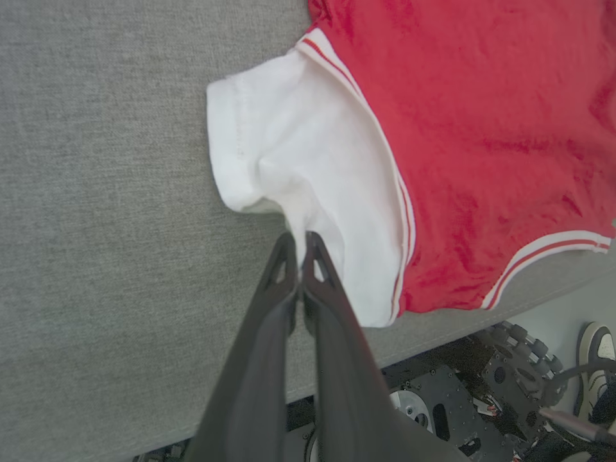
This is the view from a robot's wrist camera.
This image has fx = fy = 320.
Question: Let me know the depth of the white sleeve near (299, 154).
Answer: Around 148 mm

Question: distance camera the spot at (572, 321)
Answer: Around 754 mm

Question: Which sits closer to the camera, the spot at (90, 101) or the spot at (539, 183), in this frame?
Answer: The spot at (90, 101)

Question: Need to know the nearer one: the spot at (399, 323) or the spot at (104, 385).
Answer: The spot at (104, 385)

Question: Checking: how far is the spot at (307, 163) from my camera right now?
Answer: Around 149 mm

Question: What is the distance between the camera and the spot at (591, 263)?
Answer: Around 286 mm

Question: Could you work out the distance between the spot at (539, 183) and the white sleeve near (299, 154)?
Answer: Around 182 mm

